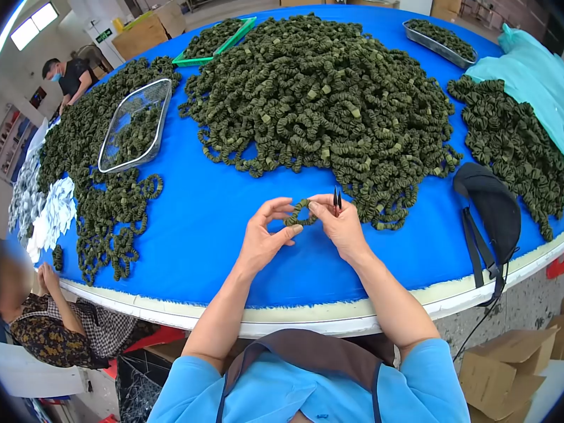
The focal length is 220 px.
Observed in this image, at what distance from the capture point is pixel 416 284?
1.161ft

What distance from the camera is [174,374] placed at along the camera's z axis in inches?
9.64

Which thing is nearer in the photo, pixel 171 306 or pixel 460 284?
pixel 460 284

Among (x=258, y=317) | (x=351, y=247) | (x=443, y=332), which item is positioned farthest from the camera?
(x=443, y=332)

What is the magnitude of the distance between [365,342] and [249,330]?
306 millimetres

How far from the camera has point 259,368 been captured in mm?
248

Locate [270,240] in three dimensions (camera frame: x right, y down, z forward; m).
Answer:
(-0.018, 0.045, 0.339)

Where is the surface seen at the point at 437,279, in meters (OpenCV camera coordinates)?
(0.318, 0.142, 0.345)

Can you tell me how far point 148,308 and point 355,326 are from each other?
18.46 inches

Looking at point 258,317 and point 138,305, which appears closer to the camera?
point 258,317

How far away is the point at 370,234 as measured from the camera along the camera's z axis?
0.409m

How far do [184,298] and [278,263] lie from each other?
23.0 centimetres

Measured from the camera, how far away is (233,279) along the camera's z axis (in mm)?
336

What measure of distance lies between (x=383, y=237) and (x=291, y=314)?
23.6cm

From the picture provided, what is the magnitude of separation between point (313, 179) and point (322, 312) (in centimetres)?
27.6

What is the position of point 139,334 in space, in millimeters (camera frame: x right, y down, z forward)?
(-666, 576, 723)

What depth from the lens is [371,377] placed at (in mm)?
199

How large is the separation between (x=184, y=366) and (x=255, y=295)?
19.7 centimetres

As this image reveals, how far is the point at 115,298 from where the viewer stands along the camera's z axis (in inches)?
17.15

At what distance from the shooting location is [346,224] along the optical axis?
0.329 m

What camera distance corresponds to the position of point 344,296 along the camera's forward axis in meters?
0.375

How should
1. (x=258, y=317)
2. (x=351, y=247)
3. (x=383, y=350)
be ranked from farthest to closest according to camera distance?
(x=383, y=350) → (x=258, y=317) → (x=351, y=247)

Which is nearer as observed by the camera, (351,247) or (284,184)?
(351,247)
